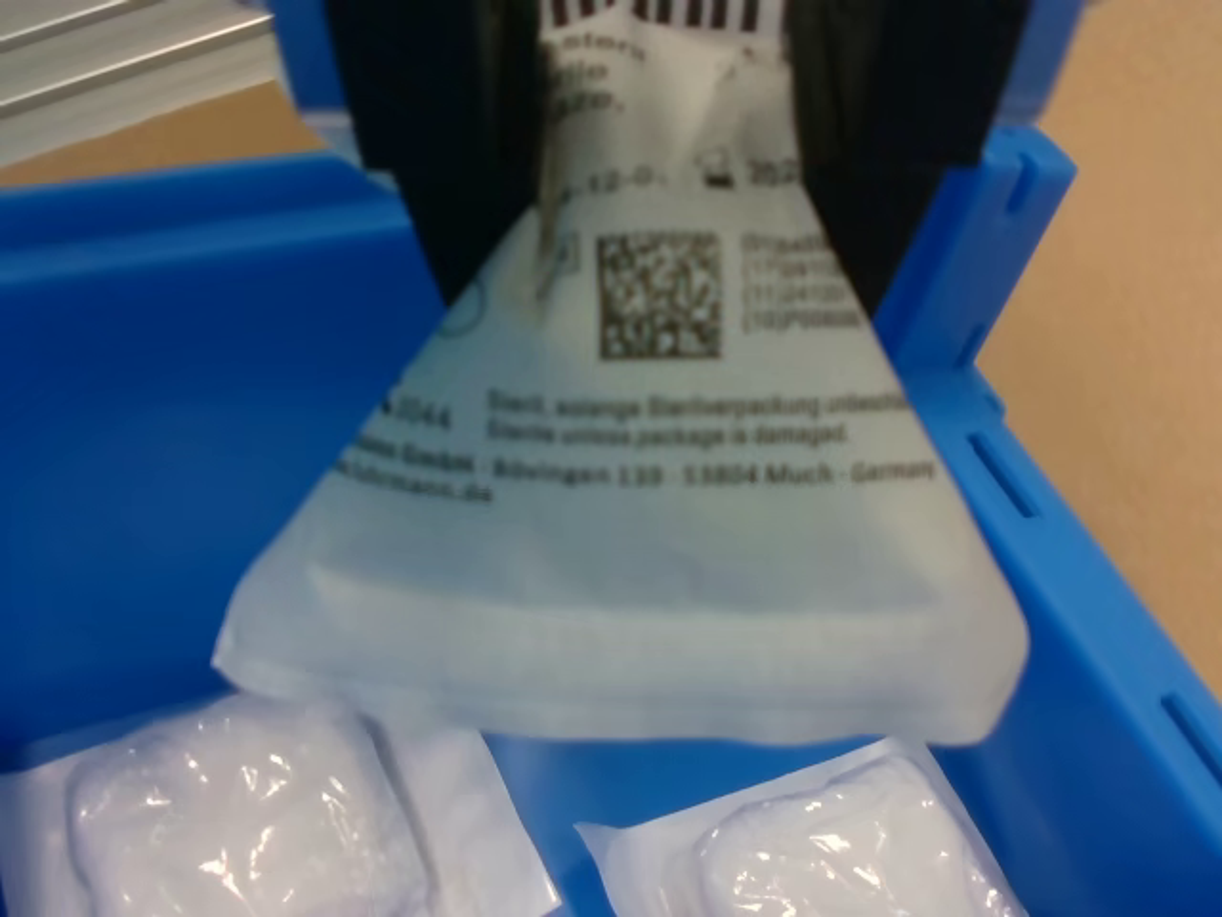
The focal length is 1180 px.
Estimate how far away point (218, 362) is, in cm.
18.1
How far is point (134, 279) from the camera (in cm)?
16.4
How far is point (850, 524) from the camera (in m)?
0.09
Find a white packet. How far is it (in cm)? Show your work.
Location: (863, 831)
Edge pixels: (579, 828), (974, 828)
Apparent span = 974 − 579 = 395 px
True span ≈ 7.7 cm
Depth = focal length × true span / apparent span = 1180 × 7.7 / 395 = 23.0 cm
